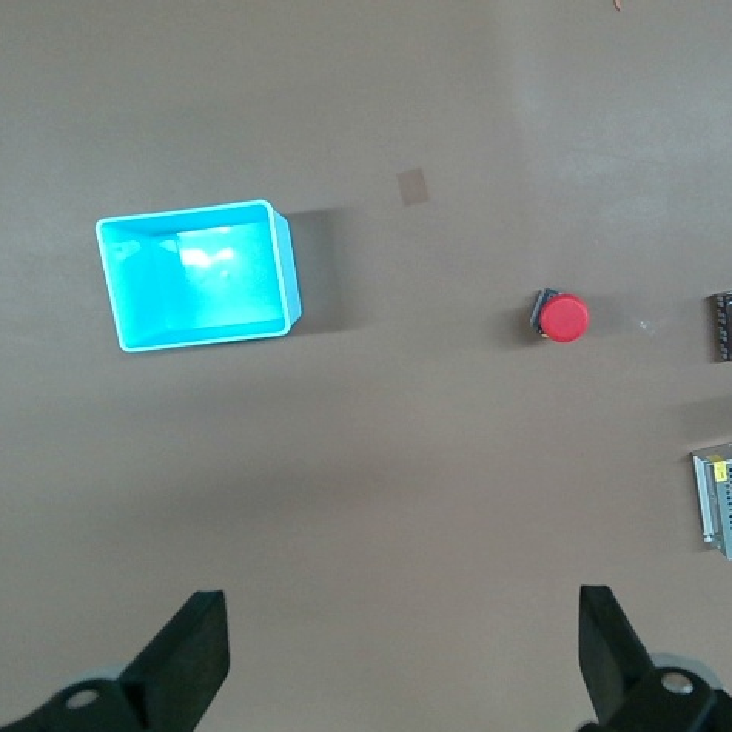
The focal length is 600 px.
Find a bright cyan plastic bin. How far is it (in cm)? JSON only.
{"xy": [198, 276], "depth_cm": 55.1}
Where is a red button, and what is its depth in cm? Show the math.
Location: (564, 319)
Endpoints: (540, 318), (587, 318)
Size in the image = 587 - 540 = 47 px
Real size: about 3.8 cm
Depth = focal length * real size / size in the image = 600 * 3.8 / 47 = 48.5 cm
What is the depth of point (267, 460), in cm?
58.4
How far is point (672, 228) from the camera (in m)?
0.540
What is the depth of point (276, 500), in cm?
59.2
